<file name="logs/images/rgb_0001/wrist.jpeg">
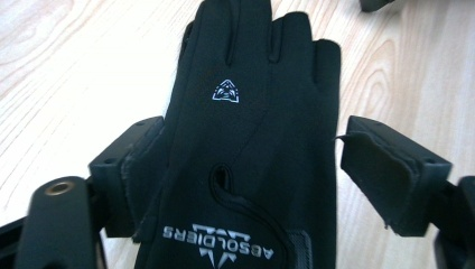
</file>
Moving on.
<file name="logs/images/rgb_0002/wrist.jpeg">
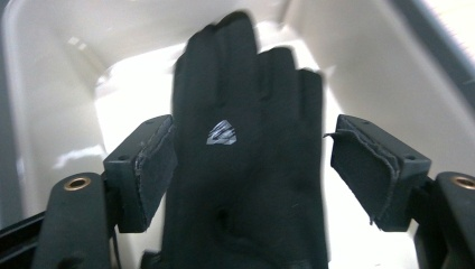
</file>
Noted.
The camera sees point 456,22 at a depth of 24.4 cm.
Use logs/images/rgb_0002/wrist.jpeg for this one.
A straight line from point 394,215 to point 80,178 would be 9.5 cm long.
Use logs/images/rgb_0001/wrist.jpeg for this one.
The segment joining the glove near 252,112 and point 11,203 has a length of 14.1 cm.
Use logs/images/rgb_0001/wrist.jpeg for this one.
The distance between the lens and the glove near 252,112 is 15.2 cm.
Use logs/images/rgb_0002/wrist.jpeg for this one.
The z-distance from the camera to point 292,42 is 23.3 cm.
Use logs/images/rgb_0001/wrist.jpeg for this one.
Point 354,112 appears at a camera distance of 18.4 cm.
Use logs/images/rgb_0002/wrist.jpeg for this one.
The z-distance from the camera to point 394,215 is 7.4 cm.
